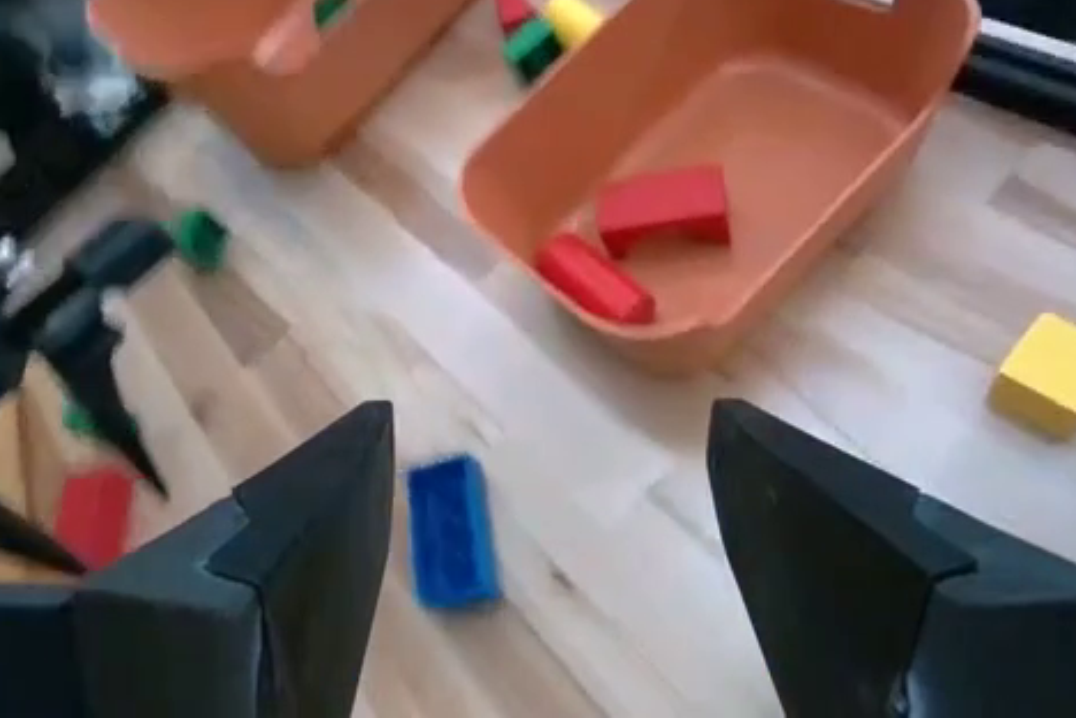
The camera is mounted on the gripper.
> I'm about to grab the blue block at <454, 560>. How wide is it? Tell me briefly.
About 4cm across.
> Can you estimate how long the blue block at <454, 560> is? Tell me briefly.
close to 7cm
> Checking: how far is the red block at <663, 201> from my camera right now? Tell me briefly.
Around 36cm.
> The blue block at <454, 560> or the small green block at <529, 49>, farther from camera? Tell me briefly.
I'd go with the small green block.
